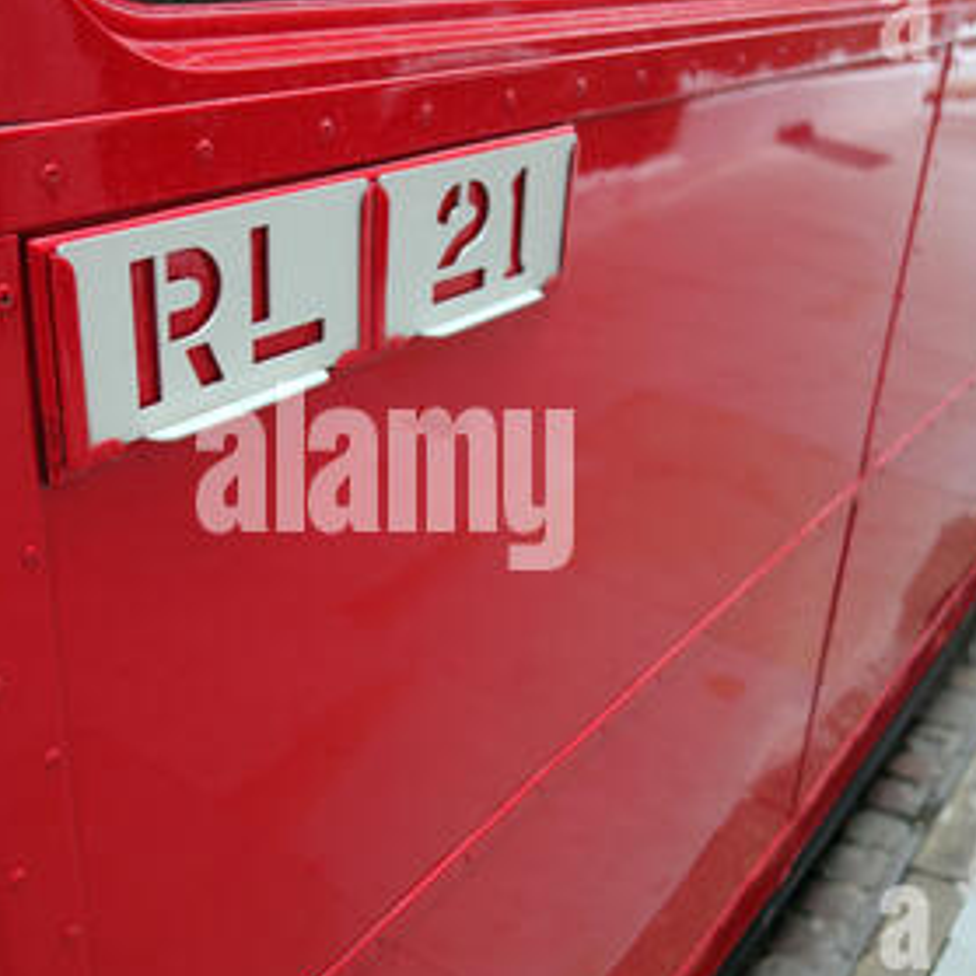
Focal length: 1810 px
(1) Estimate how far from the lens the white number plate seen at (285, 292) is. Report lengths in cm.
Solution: Roughly 84.0cm
